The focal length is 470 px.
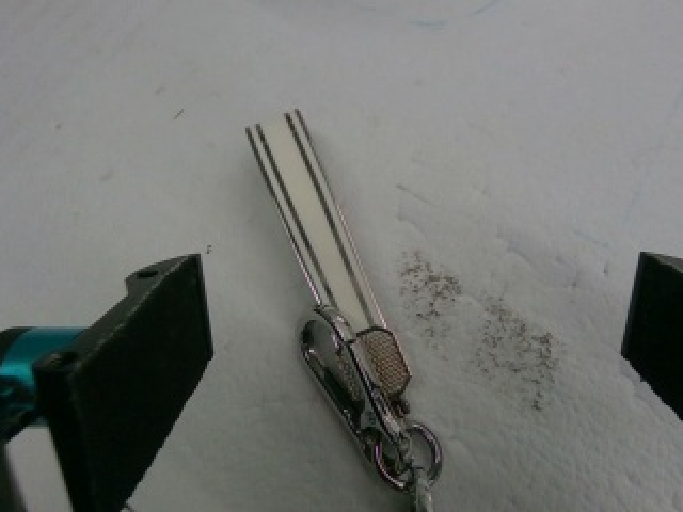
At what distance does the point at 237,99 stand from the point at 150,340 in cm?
11.4

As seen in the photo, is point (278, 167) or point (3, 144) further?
point (3, 144)

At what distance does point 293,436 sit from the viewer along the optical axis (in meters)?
0.12

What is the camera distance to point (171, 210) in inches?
5.98

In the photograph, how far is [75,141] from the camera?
0.17m

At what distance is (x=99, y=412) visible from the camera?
0.209ft

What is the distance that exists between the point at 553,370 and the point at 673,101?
0.10 meters

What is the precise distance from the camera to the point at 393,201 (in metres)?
0.14

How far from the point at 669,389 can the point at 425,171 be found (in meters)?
0.09

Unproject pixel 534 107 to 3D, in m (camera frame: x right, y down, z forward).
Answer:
(0.065, -0.050, 0.152)

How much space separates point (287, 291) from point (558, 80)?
11.6 centimetres

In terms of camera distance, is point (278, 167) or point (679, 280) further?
point (278, 167)

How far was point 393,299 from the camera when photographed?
132 millimetres

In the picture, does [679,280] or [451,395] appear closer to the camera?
[679,280]

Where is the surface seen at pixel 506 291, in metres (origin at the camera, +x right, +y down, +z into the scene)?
(0.047, 0.010, 0.129)

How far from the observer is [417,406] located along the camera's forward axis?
120 millimetres

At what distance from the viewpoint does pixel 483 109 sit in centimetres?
15.4
